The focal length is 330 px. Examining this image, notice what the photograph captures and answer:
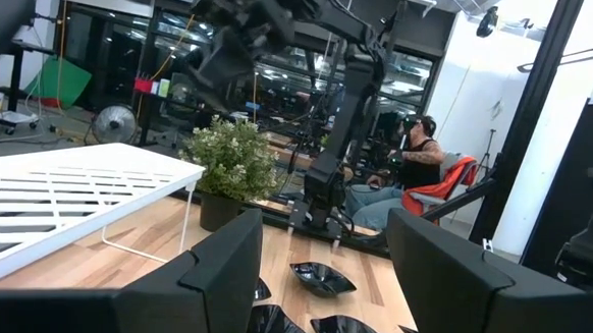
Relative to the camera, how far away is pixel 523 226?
11.054 feet

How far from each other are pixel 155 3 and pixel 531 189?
192.03 inches

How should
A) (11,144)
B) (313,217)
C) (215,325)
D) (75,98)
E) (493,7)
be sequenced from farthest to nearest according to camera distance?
(75,98), (493,7), (11,144), (313,217), (215,325)

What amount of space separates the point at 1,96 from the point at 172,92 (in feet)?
5.72

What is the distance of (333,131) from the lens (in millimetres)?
735

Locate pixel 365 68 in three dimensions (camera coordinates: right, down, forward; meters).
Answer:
(0.144, -0.203, 0.688)

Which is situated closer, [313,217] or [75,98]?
[313,217]

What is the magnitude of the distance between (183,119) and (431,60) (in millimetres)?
3179

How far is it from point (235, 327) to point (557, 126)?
4221mm

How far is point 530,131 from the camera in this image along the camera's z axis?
0.70 meters

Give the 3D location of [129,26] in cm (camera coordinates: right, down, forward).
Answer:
(-214.4, -179.7, 423.5)

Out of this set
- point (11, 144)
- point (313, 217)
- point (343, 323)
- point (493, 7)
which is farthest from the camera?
point (493, 7)

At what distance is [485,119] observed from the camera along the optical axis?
384.2cm

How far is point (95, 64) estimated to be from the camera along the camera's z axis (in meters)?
4.31

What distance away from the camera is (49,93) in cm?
402.3

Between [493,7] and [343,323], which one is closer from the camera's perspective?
[343,323]

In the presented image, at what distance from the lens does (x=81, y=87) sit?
13.759 feet

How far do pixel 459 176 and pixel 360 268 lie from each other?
76.51 inches

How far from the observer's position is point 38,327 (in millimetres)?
36

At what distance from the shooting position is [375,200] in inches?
99.25

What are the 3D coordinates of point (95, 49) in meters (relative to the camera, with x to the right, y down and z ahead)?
(-2.627, -1.530, 4.290)

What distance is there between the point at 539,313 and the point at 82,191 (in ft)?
1.18

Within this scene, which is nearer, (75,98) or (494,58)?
(494,58)
